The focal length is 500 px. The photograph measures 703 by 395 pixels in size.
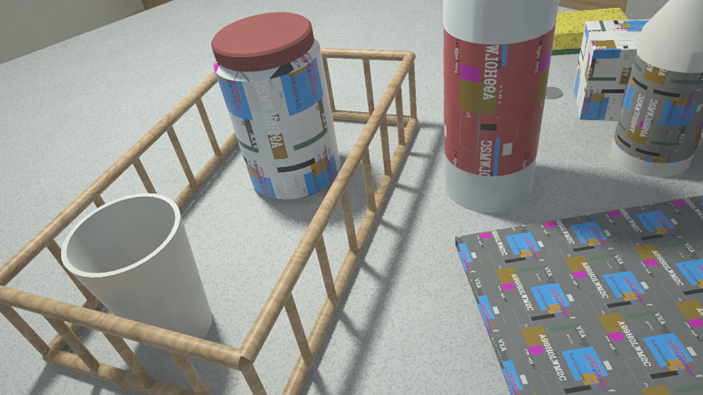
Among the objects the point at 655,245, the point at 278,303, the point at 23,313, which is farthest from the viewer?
the point at 23,313

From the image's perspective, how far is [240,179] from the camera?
502mm

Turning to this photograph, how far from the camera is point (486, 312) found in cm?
33.8

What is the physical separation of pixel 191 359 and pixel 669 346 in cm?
30.9

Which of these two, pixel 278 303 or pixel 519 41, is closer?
pixel 278 303

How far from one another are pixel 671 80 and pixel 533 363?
0.238 meters

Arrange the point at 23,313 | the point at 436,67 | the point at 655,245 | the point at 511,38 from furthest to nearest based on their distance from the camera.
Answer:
the point at 436,67 > the point at 23,313 > the point at 655,245 > the point at 511,38

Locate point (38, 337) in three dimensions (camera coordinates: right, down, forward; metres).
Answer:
(-0.217, 0.097, 0.348)

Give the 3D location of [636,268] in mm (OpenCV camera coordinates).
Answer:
(198, 49, 349)

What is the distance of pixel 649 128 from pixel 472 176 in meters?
0.149

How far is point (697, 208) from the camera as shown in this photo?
1.258 feet

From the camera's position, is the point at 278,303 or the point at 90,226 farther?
the point at 90,226

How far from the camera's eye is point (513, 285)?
1.153 ft

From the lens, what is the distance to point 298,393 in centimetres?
31.4

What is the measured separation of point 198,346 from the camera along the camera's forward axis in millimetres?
257

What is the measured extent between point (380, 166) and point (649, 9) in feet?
5.090

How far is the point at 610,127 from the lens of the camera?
1.608 feet

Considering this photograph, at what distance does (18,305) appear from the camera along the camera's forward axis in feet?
0.979

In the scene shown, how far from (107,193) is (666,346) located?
1.624 ft

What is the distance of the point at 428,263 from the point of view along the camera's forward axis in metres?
0.389

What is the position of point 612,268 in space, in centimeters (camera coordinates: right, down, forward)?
(18.3, 5.0, 35.2)

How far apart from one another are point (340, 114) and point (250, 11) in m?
0.413
